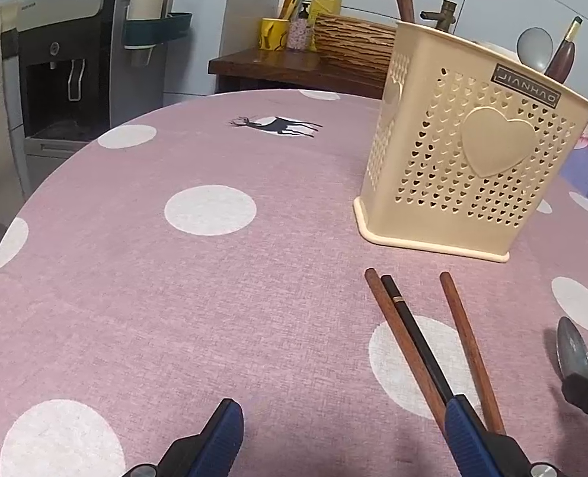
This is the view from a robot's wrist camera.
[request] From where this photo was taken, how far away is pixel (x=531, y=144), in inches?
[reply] 8.0
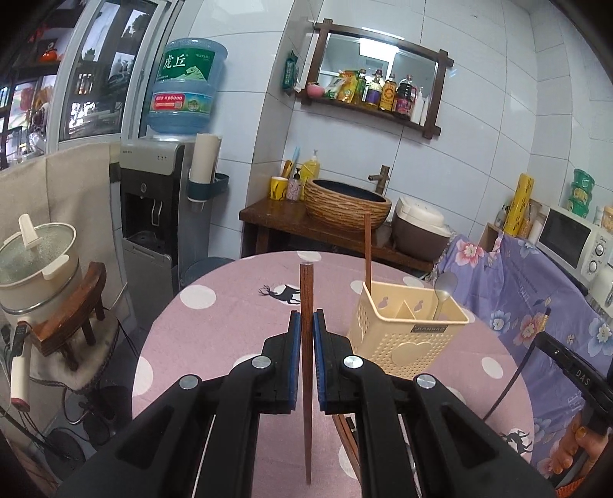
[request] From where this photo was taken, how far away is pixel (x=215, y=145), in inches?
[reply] 26.1
